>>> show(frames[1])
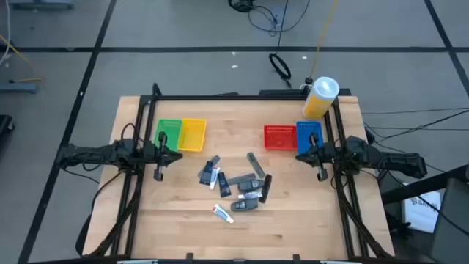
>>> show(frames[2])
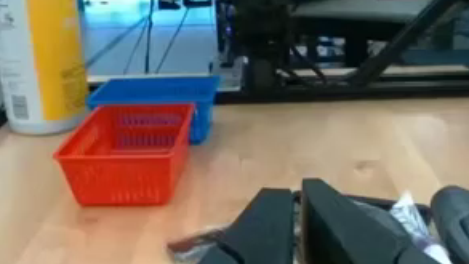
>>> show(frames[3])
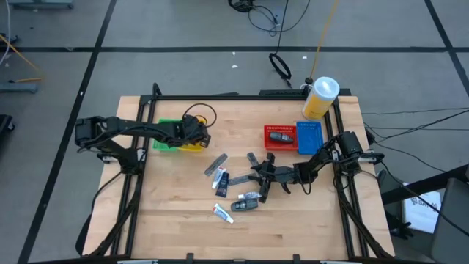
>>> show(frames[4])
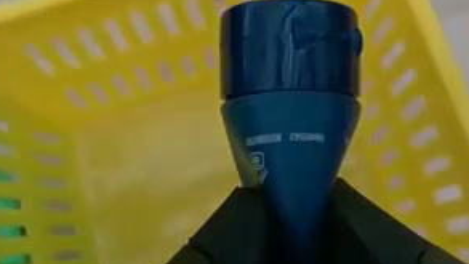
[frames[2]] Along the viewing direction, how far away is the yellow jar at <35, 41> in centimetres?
63.4 cm
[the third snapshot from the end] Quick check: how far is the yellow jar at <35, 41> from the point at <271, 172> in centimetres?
33.2 cm
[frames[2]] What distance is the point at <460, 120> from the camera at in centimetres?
65.8 cm
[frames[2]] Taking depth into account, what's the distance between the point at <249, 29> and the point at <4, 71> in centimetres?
33.0 cm
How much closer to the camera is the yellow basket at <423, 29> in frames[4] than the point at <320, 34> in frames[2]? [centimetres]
90.5 cm
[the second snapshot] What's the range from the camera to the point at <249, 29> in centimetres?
73.5 cm
